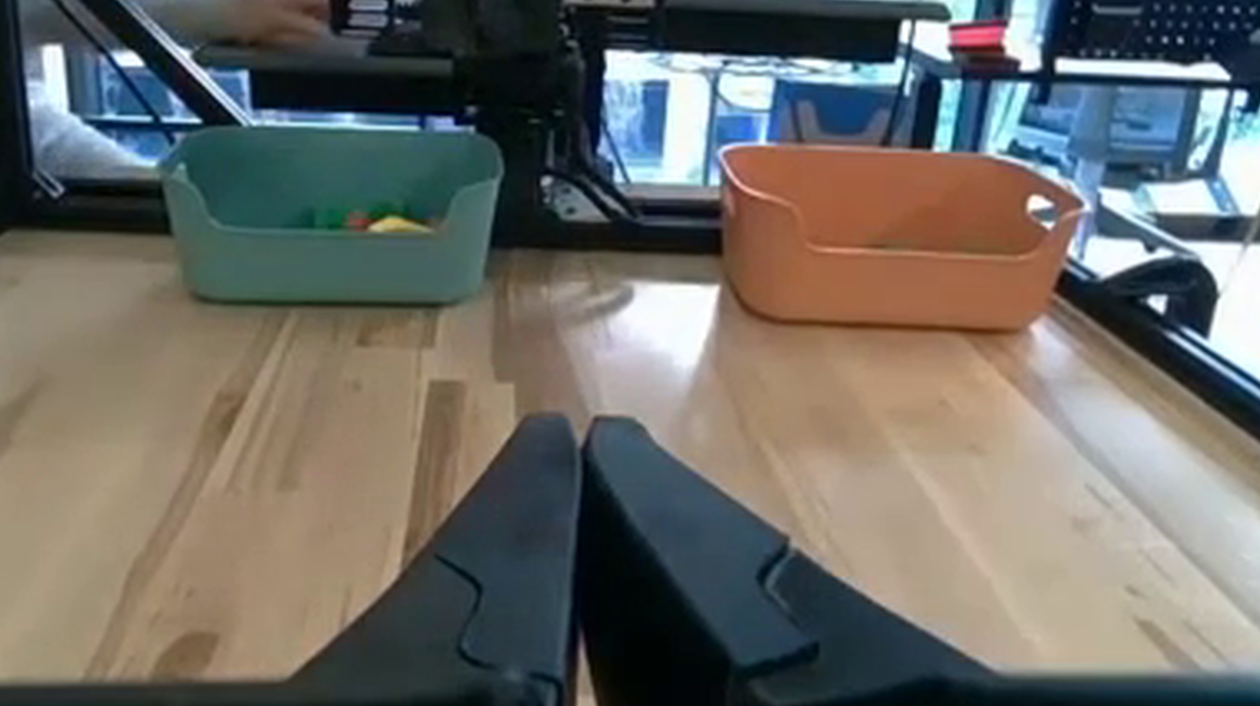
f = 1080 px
- To find the teal tray located at [256, 177] in a copy of this photo rotated 180 degrees, should you look on the left or right? Format: JSON
- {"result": "right"}
- Going by the picture, should the teal tray located at [256, 177] be shifted right or left to make it less off-centre? Format: JSON
- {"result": "right"}
